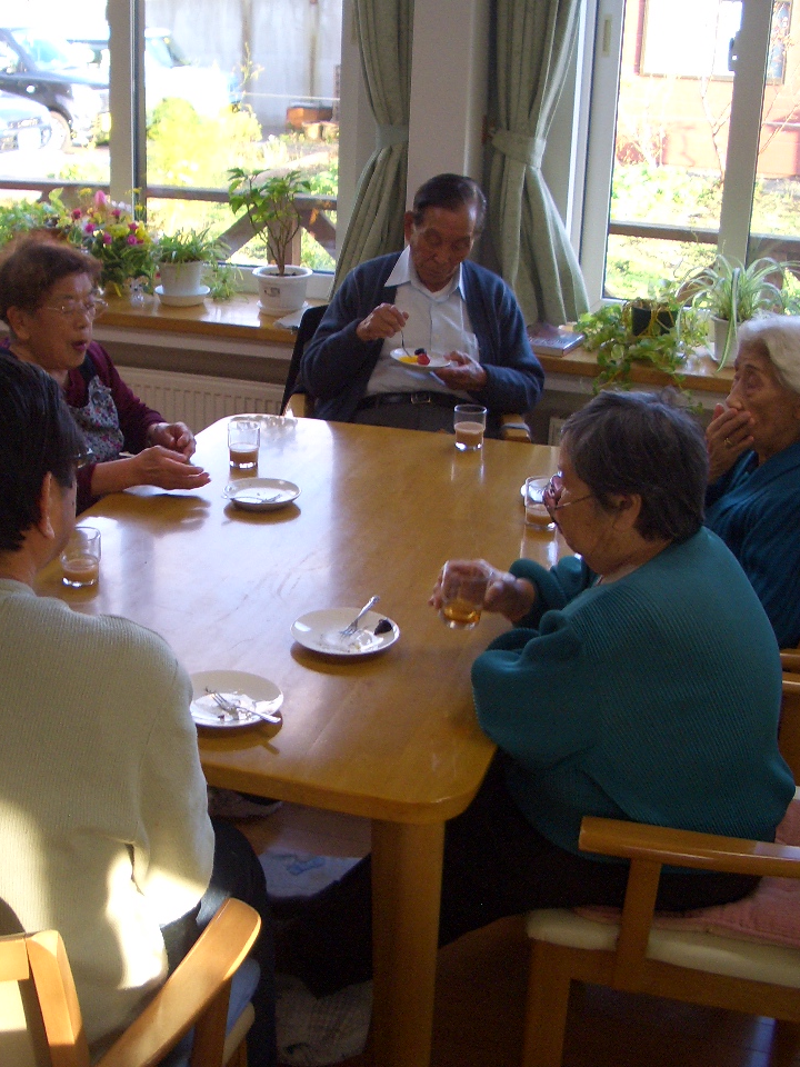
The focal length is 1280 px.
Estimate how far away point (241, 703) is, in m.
1.824
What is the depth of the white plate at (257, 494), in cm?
266.0
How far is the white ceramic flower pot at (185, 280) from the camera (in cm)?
465.6
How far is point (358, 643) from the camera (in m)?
2.027
